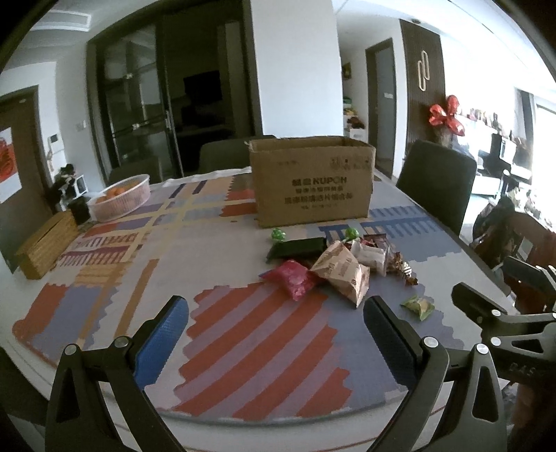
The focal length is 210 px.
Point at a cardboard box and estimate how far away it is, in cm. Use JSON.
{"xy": [313, 179], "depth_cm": 36.8}
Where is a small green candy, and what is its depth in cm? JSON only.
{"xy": [278, 236], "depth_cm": 36.5}
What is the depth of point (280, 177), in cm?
36.2
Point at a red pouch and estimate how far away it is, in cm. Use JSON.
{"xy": [294, 276], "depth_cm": 26.7}
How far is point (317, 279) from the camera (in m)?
0.28
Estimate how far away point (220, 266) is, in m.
0.34
